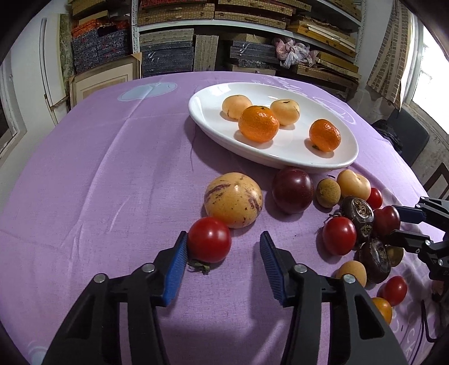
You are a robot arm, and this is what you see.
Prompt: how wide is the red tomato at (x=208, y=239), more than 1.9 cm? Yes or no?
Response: yes

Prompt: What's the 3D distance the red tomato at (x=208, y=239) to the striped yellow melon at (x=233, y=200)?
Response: 3.3 cm

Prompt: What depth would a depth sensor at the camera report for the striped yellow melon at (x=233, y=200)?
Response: 12.0 cm

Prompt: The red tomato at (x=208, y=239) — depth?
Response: 10.4 cm

